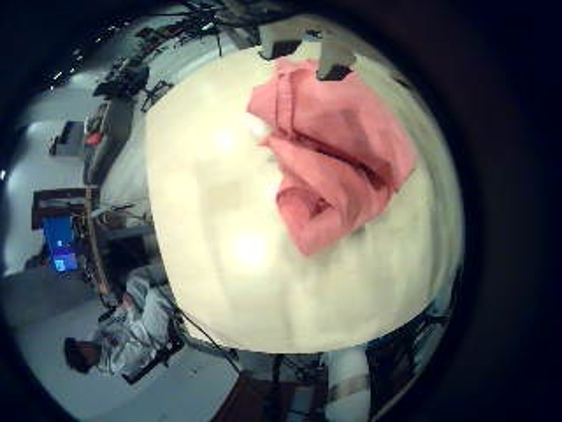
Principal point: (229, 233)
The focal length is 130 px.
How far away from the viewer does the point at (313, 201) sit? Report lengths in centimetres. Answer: 15.4 centimetres
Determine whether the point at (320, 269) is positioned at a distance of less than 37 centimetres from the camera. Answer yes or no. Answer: yes
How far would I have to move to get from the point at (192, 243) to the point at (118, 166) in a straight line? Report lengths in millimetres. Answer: 2949 millimetres
